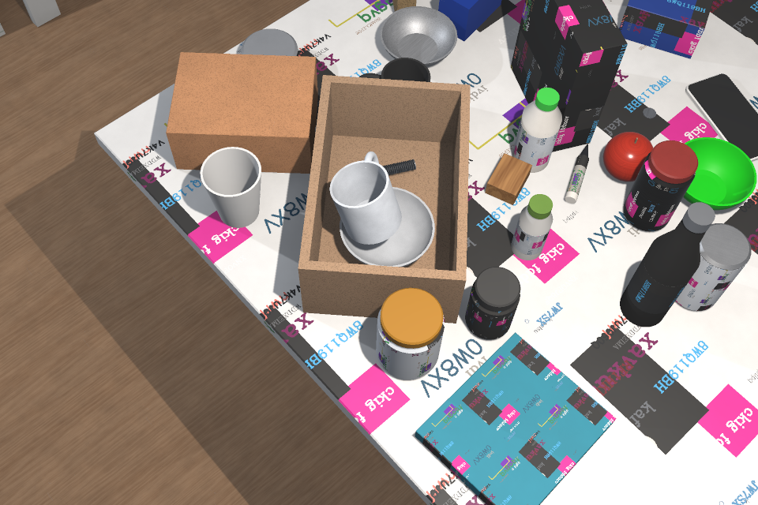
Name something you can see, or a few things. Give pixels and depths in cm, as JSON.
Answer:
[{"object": "bottle", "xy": [666, 268], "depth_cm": 104.0}, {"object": "block", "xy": [508, 178], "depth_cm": 124.3}]

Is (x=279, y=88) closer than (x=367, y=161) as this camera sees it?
No

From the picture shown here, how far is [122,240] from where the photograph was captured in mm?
2173

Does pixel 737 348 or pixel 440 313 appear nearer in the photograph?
pixel 440 313

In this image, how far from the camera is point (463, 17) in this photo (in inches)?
53.64

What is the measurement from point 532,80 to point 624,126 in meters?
0.16

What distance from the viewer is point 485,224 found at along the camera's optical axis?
48.65 inches

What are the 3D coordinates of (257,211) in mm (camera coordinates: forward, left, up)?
(1221, 166, 56)

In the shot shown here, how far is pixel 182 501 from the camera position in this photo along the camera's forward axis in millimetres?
1865

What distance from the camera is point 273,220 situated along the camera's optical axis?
1.23 meters

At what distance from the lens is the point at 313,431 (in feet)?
6.38

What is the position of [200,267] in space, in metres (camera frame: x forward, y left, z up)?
(2.140, 0.430, -0.037)

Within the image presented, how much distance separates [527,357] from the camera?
1114 mm

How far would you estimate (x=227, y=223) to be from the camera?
3.997ft

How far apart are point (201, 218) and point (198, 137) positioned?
0.11m

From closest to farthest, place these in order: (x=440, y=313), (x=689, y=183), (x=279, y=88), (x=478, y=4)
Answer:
(x=440, y=313)
(x=689, y=183)
(x=279, y=88)
(x=478, y=4)

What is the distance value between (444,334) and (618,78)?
1.702 feet

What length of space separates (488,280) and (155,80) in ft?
5.29
